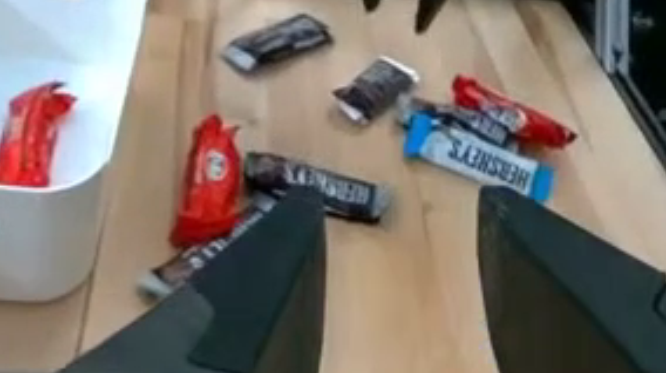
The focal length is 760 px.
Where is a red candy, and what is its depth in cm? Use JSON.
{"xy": [528, 123], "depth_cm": 49.5}
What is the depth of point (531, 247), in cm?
8.4
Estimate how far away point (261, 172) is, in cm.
42.1
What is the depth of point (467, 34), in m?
0.612
